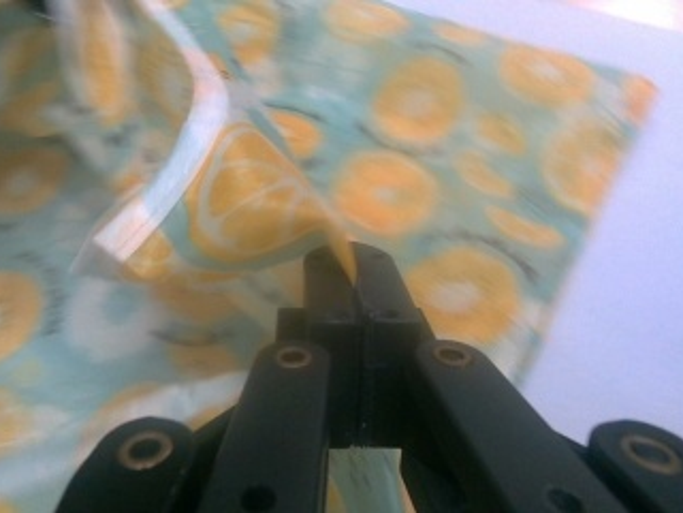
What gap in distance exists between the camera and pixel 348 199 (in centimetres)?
20.6

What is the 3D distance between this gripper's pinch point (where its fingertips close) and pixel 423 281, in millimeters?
84

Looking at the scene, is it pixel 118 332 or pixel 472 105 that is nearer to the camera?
pixel 118 332

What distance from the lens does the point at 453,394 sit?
0.065 m

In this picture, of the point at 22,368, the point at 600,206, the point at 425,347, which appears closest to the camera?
the point at 425,347

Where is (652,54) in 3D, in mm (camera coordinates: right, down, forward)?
(179, -117, 283)

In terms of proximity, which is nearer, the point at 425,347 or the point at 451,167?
the point at 425,347

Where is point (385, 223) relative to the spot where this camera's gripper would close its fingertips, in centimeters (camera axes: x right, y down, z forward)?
(1.9, -2.1, 8.9)

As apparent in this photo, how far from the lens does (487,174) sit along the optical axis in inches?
8.67

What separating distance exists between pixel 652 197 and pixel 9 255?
0.928 ft

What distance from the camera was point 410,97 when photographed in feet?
0.781

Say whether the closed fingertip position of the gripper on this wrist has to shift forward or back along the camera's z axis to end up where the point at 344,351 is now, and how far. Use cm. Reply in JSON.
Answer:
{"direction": "back", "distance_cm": 3.2}

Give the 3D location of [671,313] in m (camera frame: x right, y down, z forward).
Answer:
(0.127, 0.022, 0.190)

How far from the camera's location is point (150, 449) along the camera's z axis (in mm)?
56

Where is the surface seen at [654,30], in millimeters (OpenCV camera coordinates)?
(188, -137, 296)

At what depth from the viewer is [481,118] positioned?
23.7 cm

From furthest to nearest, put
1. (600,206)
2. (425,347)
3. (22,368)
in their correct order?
(600,206)
(22,368)
(425,347)

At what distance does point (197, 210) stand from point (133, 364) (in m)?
0.069

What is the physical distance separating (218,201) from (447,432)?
9.3cm

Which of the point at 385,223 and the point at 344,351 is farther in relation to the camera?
the point at 385,223

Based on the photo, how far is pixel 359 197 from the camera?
20.8 cm

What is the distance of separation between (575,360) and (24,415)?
19.6 cm

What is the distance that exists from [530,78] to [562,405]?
171mm

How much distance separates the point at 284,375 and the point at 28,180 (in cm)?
19.3

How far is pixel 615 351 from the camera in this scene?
18.0 centimetres

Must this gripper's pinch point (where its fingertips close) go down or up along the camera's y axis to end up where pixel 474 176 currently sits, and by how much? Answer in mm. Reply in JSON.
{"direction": "up", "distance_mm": 43}

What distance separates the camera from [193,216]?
0.134 metres
